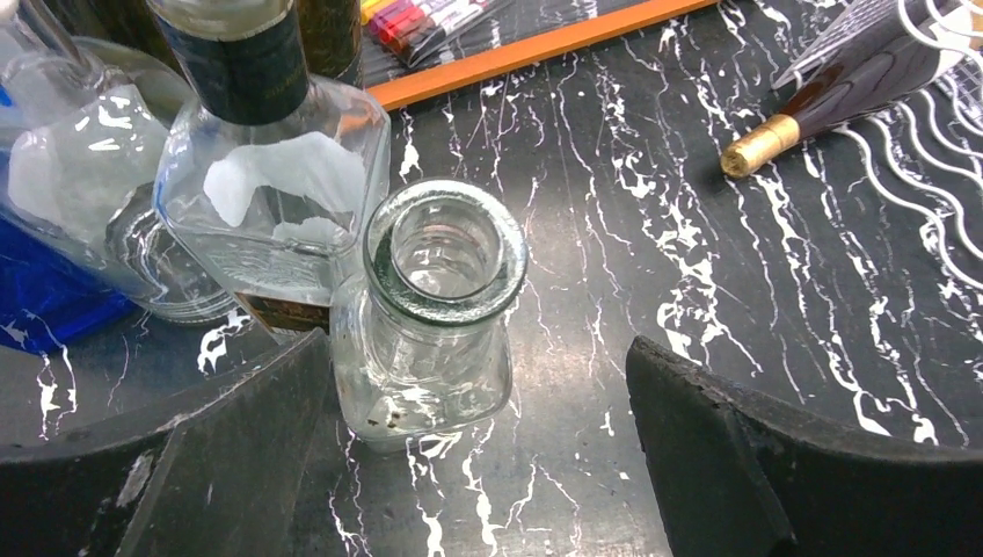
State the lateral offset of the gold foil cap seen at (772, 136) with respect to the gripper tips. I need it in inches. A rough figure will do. 9in right.
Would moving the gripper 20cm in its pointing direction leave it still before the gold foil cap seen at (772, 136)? Yes.
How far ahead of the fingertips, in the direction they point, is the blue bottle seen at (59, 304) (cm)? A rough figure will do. About 9cm.
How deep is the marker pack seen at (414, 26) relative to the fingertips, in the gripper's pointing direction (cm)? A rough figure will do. About 33cm.
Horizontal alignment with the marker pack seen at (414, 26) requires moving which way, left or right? Left.
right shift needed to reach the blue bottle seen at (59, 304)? No.
